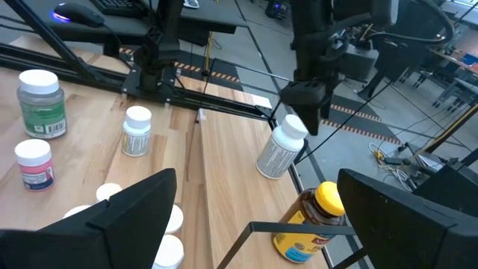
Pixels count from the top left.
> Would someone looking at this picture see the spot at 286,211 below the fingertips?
yes
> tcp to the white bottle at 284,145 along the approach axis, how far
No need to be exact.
approx. 334 mm
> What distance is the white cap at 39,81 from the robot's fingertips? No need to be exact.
approx. 447 mm
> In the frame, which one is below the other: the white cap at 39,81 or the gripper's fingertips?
the gripper's fingertips
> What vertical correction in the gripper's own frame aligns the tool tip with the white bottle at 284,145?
down: 124 mm
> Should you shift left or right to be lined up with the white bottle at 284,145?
right
